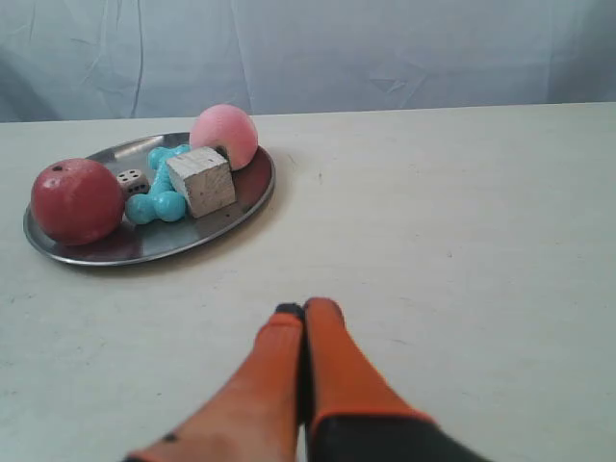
What is the distance that the fingertips are from the red apple-like ball @ x=76, y=199?
Roughly 375 mm.

From the tips of the fingers, how far is it to the white die?
Roughly 443 mm.

What is the separation between the fingertips and the pale wooden cube?
Roughly 370 mm.

Euclidean distance, fingertips → the steel plate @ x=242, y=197?
Roughly 399 mm.

What is the forward (approach-axis) distance from the jaw tips to the pink ball @ x=223, y=135?
Roughly 421 mm.

gap between jaw tips and the turquoise bone?
Roughly 389 mm.

